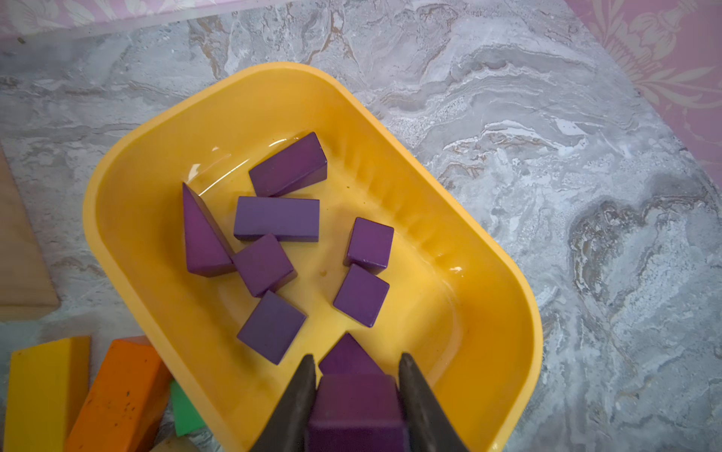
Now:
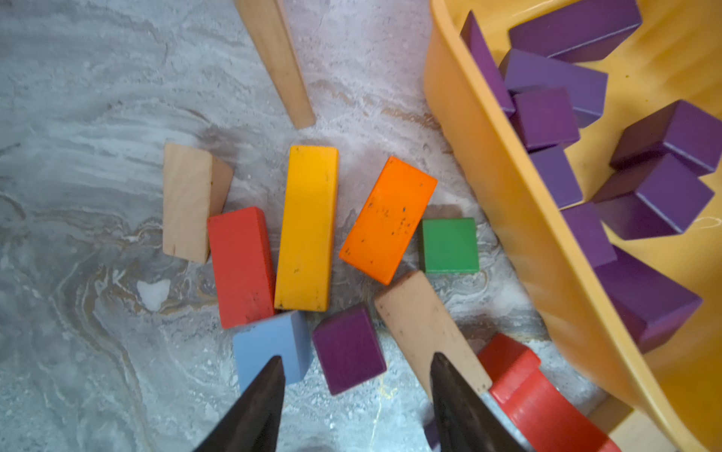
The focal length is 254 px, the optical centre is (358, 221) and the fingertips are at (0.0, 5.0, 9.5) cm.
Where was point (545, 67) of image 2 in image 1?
[268, 207]
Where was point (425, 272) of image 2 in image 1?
[175, 435]
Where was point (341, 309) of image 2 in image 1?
out of view
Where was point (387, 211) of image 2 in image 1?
[109, 402]
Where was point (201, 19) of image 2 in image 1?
out of view
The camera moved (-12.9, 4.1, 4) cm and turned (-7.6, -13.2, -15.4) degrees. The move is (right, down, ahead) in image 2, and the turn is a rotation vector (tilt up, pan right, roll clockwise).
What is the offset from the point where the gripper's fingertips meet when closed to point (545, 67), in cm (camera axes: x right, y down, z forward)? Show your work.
Match in image 1: (268, 207)
Lens distortion: small
Without the rotation = (268, 207) rotated by (7.6, 13.2, 15.4) degrees = (339, 159)
Disparity in x = 339 − 545 = -206 px
Pixels from centre = 339 − 358 = -19 px
Depth = (focal length × move right − pixels from centre × move ahead) / disparity = (254 × (-12.9) − (-19) × 4) / (-206) = (-3276.6 − (-76)) / (-206) = -3200.6 / (-206) = 15.5 cm
Right of the camera ≈ 11.5 cm
Down from the camera ≈ -8.9 cm
From the fingertips = (right, down, depth) − fingertips = (11.5, -8.9, 15.5) − (0.0, 5.0, 9.5) = (11.5, -13.9, 6.0) cm
Would closing now pinch that exact spot? no
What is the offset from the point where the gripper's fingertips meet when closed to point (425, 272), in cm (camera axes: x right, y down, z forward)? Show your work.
Match in image 1: (175, 435)
Lens distortion: small
Without the rotation = (175, 435) rotated by (7.6, 13.2, 15.4) degrees = (228, 324)
Disparity in x = 228 − 425 = -197 px
Pixels from centre = 228 − 358 = -130 px
Depth = (focal length × move right − pixels from centre × move ahead) / disparity = (254 × (-12.9) − (-130) × 4) / (-197) = (-3276.6 − (-520)) / (-197) = -2756.6 / (-197) = 14.0 cm
Right of the camera ≈ 3.7 cm
Down from the camera ≈ 2.6 cm
From the fingertips = (right, down, depth) − fingertips = (3.7, 2.6, 14.0) − (0.0, 5.0, 9.5) = (3.7, -2.4, 4.5) cm
Would closing now pinch that exact spot? no
